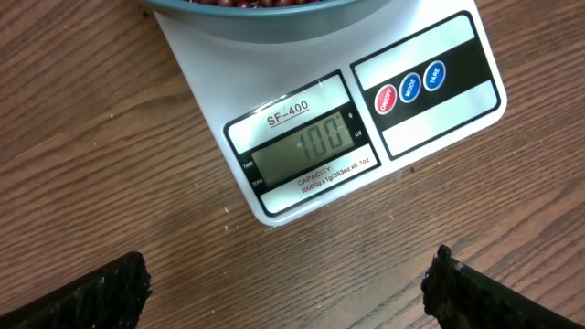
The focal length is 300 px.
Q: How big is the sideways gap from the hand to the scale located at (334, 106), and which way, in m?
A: 0.022 m to the right
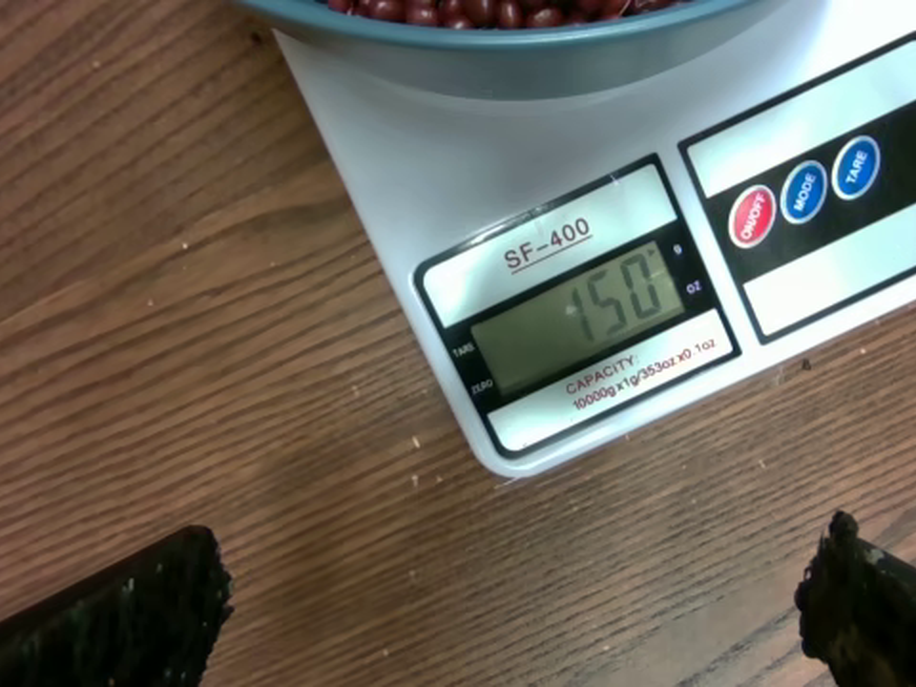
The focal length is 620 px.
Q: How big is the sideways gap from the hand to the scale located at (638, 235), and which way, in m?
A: 0.028 m to the right
